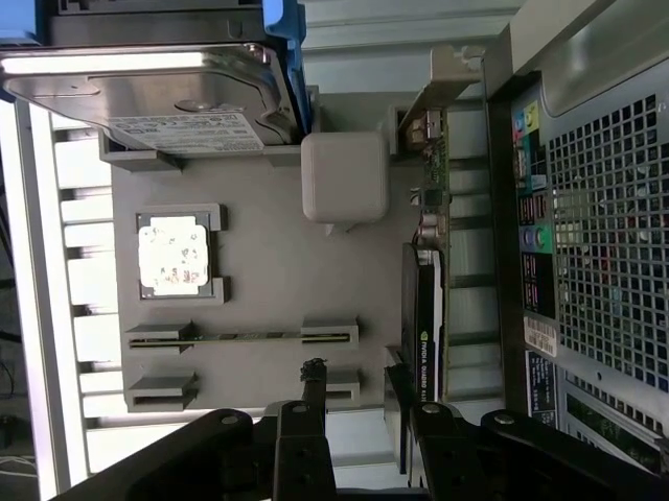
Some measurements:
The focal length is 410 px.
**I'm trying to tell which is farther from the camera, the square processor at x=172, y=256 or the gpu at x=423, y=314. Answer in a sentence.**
Between the square processor at x=172, y=256 and the gpu at x=423, y=314, the more distant from the lens is the square processor.

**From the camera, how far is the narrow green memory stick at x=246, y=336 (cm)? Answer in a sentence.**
The camera depth at the narrow green memory stick at x=246, y=336 is 27 cm.

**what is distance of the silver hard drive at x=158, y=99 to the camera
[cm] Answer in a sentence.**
Measured from the camera, the silver hard drive at x=158, y=99 is 15 cm away.

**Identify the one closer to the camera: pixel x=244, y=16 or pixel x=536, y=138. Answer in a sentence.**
Comparing pixel x=244, y=16 with pixel x=536, y=138, the nearer to the camera is pixel x=244, y=16.

